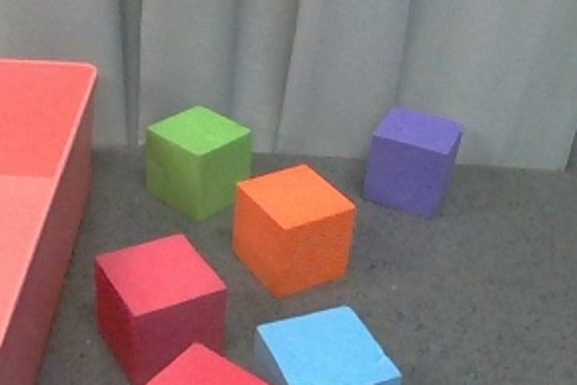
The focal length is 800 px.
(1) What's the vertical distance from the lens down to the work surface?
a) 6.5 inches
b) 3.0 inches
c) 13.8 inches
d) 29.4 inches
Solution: c) 13.8 inches
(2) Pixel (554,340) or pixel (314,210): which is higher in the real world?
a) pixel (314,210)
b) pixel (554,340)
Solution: a) pixel (314,210)
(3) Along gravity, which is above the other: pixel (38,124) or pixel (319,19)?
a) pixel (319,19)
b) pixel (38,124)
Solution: a) pixel (319,19)
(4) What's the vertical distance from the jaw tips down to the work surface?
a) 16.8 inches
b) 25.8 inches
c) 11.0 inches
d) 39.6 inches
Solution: c) 11.0 inches
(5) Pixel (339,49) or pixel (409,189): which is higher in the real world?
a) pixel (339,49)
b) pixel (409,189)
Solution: a) pixel (339,49)
